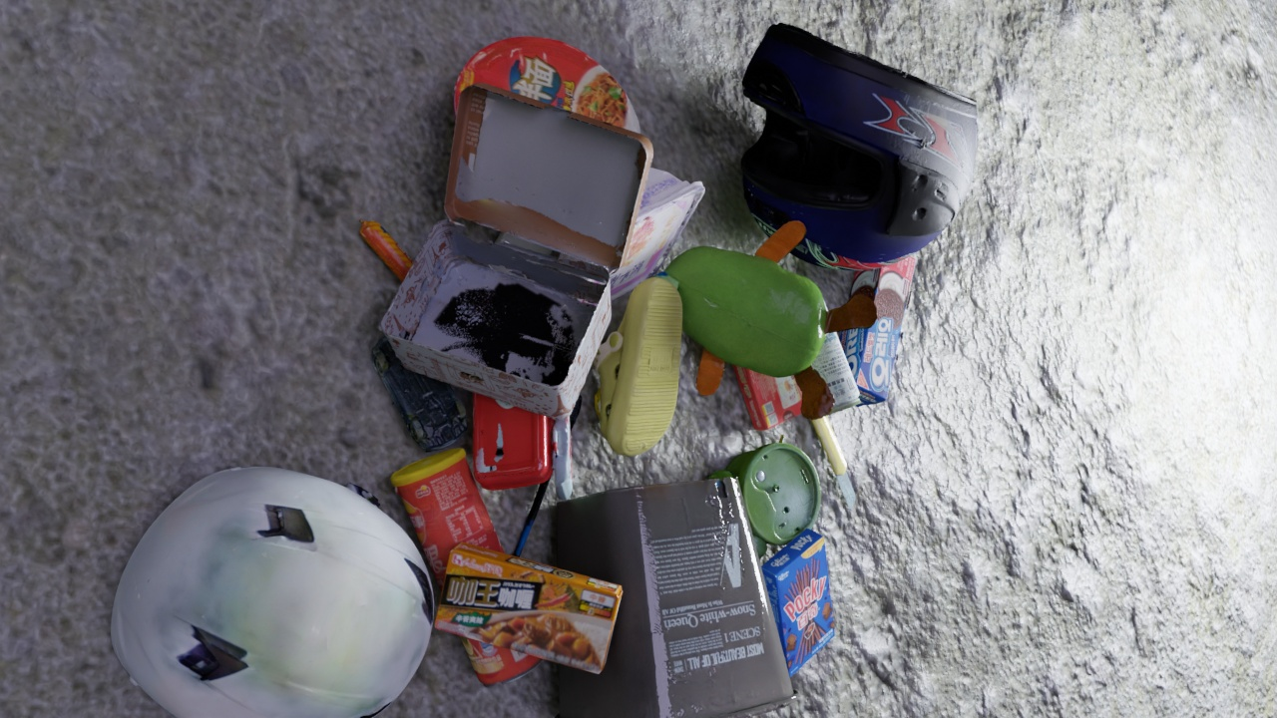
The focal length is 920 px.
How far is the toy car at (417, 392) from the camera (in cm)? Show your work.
Edge pixels: (381, 336), (443, 449)
Real size parallel to the image plane ~ 12.2 cm
Apparent size = sqrt((443 - 381)**2 + (449 - 336)**2) = 129 px
Depth = focal length * real size / apparent size = 920 * 12.2 / 129 = 87.0 cm
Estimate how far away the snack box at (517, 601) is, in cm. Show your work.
Edge pixels: (444, 584), (614, 630)
Real size parallel to the image plane ~ 15.4 cm
Apparent size = sqrt((614 - 444)**2 + (630 - 584)**2) = 176 px
Depth = focal length * real size / apparent size = 920 * 15.4 / 176 = 80.5 cm
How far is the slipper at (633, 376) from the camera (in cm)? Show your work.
Edge pixels: (644, 280), (632, 456)
Real size parallel to the image plane ~ 18.8 cm
Apparent size = sqrt((644 - 632)**2 + (456 - 280)**2) = 176 px
Depth = focal length * real size / apparent size = 920 * 18.8 / 176 = 98.3 cm
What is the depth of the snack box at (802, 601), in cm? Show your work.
Edge pixels: (793, 540), (807, 661)
Real size parallel to the image plane ~ 14.0 cm
Apparent size = sqrt((807 - 793)**2 + (661 - 540)**2) = 122 px
Depth = focal length * real size / apparent size = 920 * 14.0 / 122 = 105.6 cm
